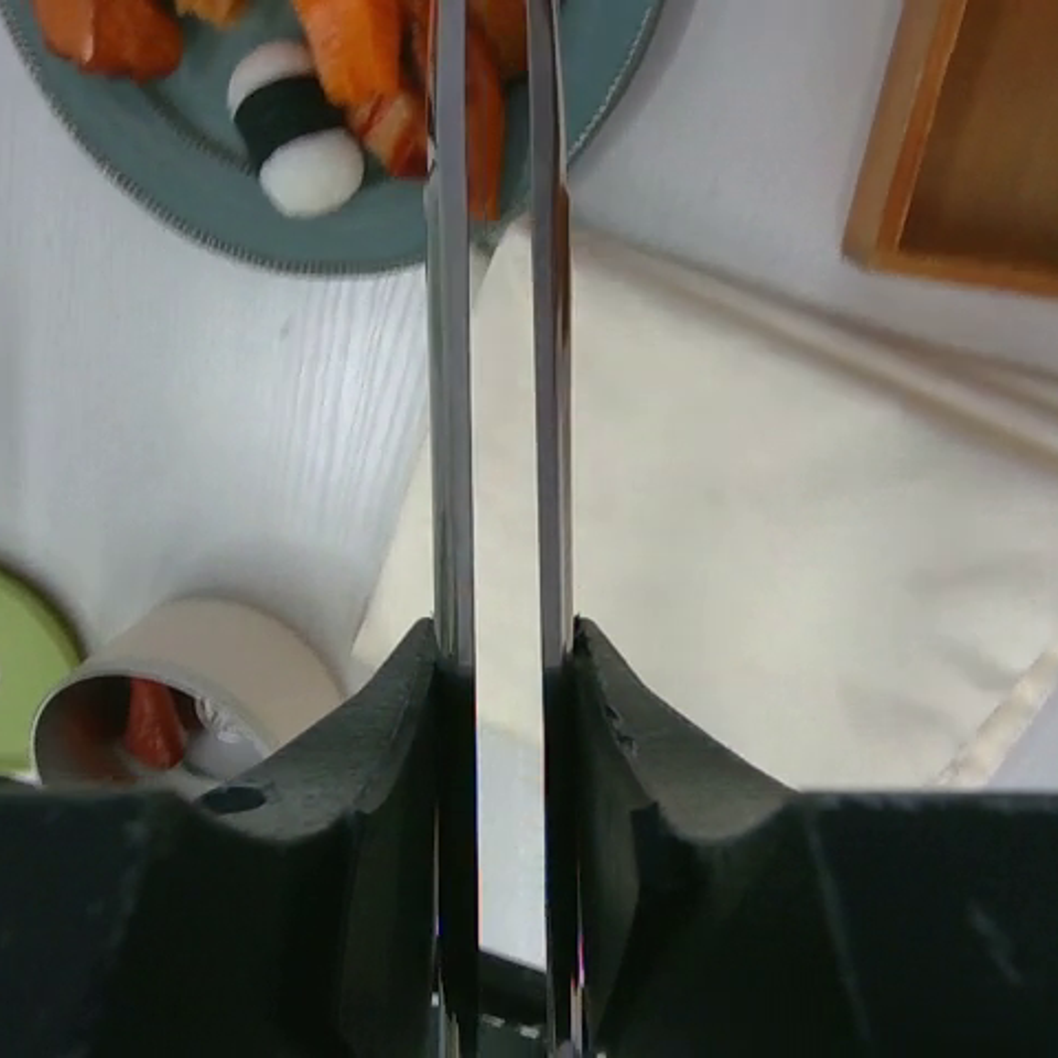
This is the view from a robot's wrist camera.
quick one: x, y, z of the food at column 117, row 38 from the camera in inches? axes x right, y down, z forward.
=> (-4.8, -5.9, 10.2)
If the camera's axes are x right, y down, z forward, what are the coordinates of the black-and-white roll relative to the camera, in inches?
=> (-2.5, -4.4, 10.2)
